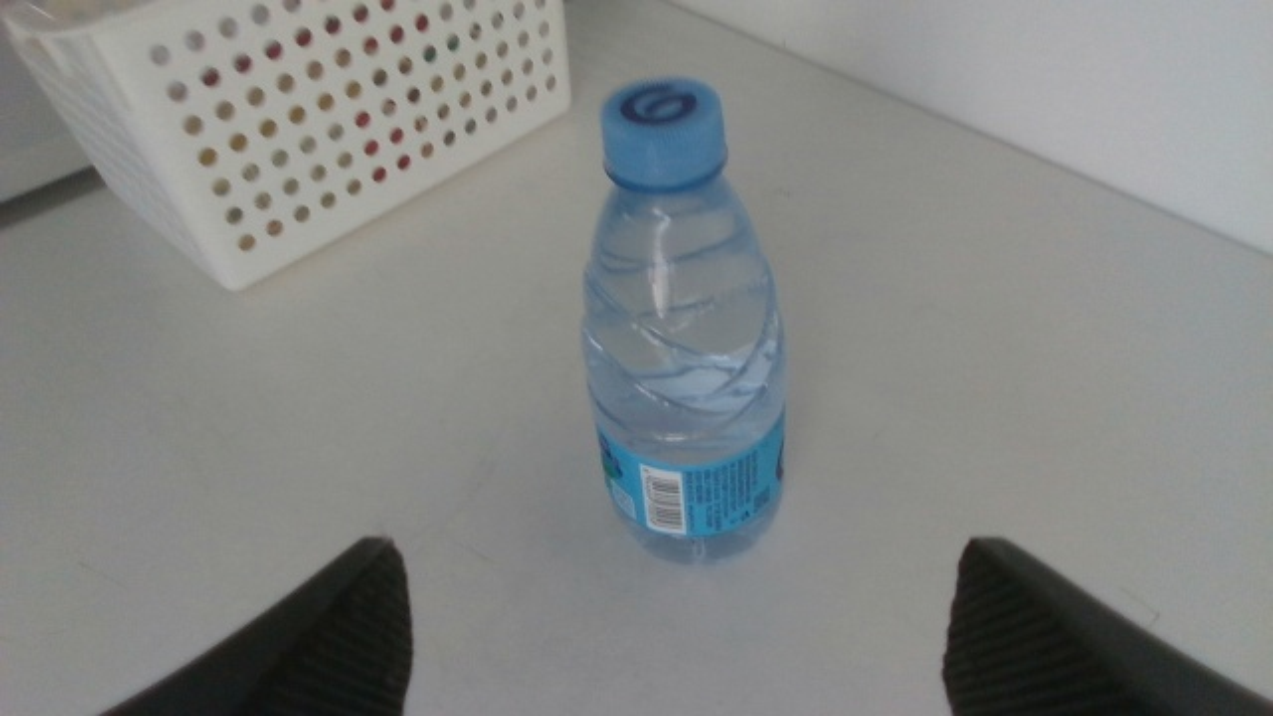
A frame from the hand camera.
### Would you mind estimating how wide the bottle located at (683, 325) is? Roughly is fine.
2 inches

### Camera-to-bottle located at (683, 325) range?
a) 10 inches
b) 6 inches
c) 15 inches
a) 10 inches

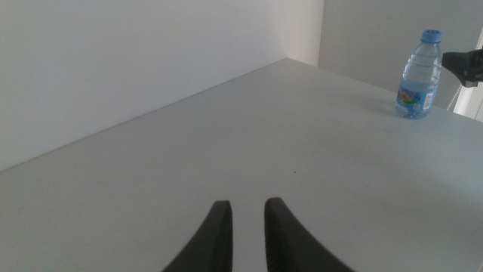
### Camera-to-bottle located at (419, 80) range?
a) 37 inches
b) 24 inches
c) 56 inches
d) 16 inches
b) 24 inches

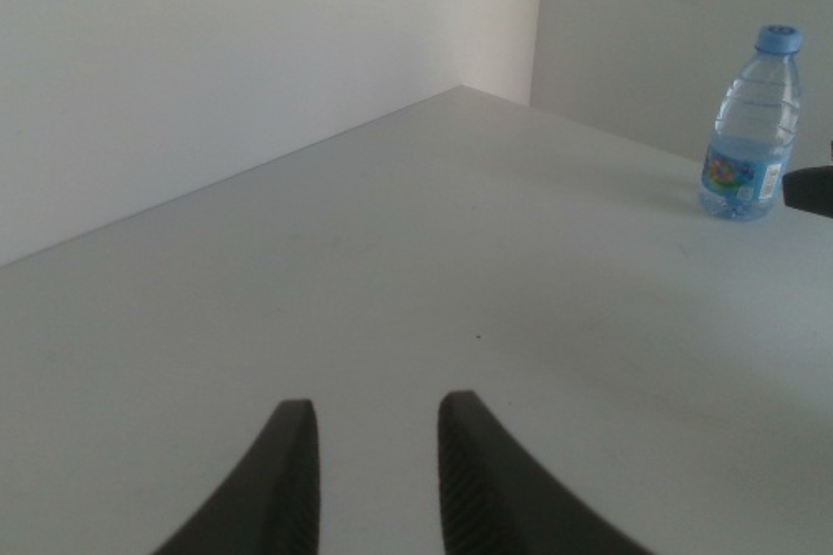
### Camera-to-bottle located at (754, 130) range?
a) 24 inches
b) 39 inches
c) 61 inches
a) 24 inches

